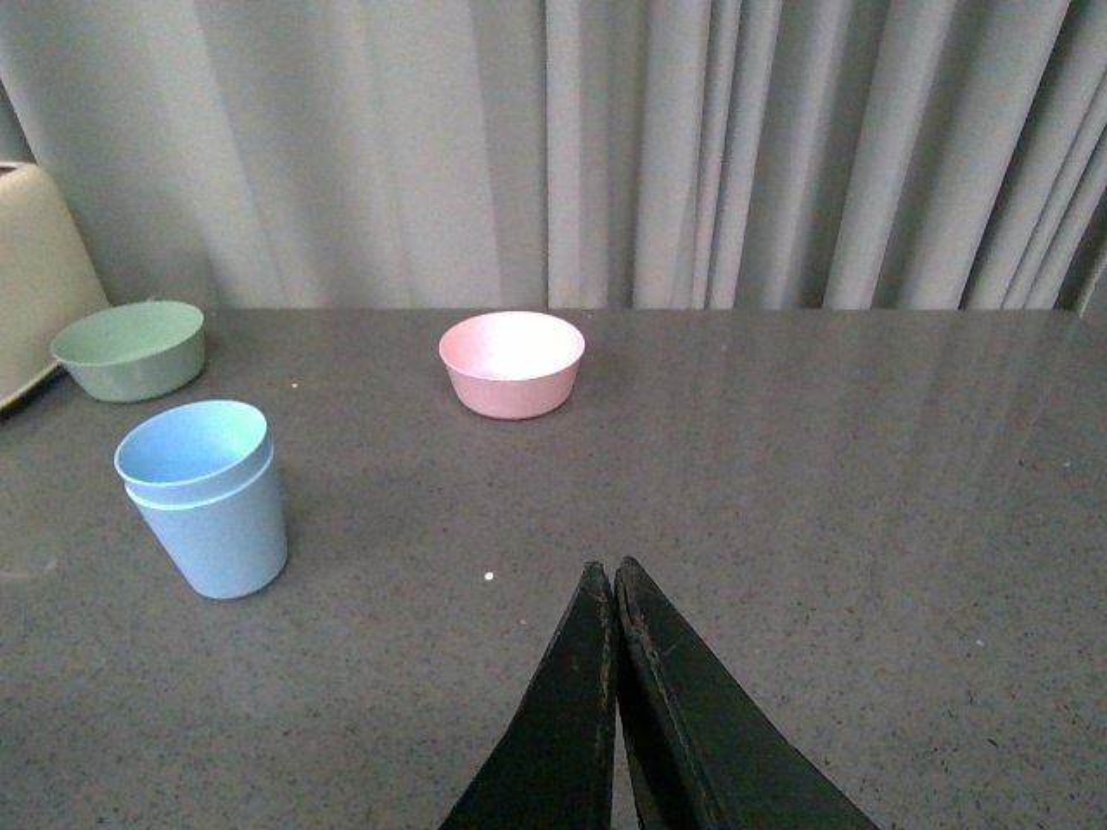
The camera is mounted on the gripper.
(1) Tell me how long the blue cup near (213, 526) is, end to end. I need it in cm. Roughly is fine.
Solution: 11 centimetres
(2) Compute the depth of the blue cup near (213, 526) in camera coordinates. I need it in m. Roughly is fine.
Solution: 0.36 metres
